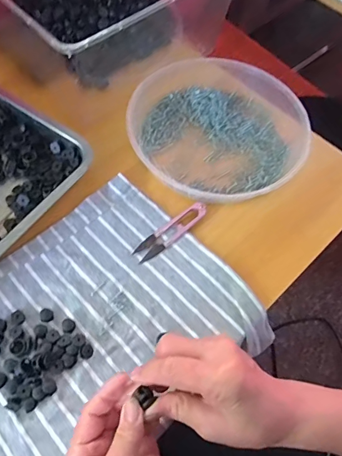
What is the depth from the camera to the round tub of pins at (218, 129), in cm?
54.4
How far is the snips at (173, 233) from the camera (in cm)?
48.4
